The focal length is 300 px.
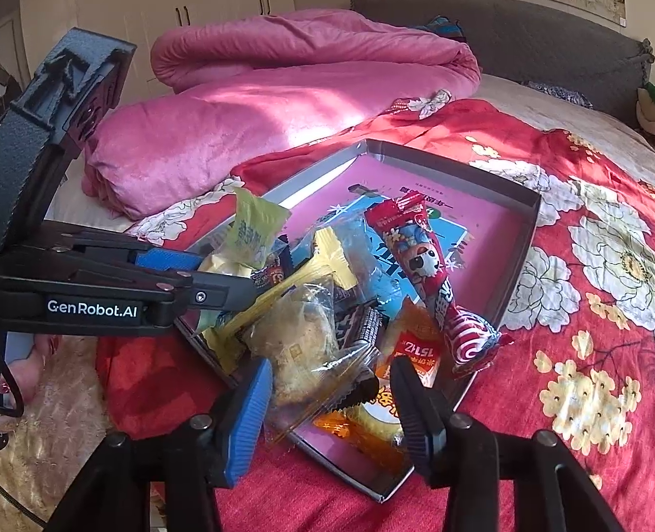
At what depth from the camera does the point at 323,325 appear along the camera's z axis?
13.6 centimetres

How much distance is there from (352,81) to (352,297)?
533 millimetres

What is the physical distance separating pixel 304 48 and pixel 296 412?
79.3 centimetres

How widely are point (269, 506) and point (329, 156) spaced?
0.329 metres

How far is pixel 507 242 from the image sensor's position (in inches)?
9.44

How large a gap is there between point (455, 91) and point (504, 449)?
0.857 m

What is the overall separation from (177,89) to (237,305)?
0.901 metres

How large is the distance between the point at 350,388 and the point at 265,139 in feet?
1.231

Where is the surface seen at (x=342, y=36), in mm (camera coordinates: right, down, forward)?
(35, -603, 623)

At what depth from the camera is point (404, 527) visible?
102 millimetres

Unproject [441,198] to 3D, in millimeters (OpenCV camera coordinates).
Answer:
(119, -72, 296)

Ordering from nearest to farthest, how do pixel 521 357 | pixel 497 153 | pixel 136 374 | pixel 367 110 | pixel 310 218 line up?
pixel 521 357, pixel 136 374, pixel 310 218, pixel 497 153, pixel 367 110

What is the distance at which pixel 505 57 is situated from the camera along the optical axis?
129.3cm

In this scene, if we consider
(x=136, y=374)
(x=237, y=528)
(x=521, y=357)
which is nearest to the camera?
(x=237, y=528)

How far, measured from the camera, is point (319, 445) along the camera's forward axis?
141 millimetres

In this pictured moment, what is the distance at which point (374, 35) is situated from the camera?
0.643 meters

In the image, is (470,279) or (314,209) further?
(314,209)

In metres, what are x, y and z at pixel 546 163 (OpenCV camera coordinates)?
(0.346, -0.170, 0.369)

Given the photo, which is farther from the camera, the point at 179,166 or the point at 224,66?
the point at 224,66

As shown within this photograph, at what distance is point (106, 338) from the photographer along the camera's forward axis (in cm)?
21.4

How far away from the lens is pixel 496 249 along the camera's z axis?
0.772ft

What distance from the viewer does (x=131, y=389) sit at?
0.181 meters
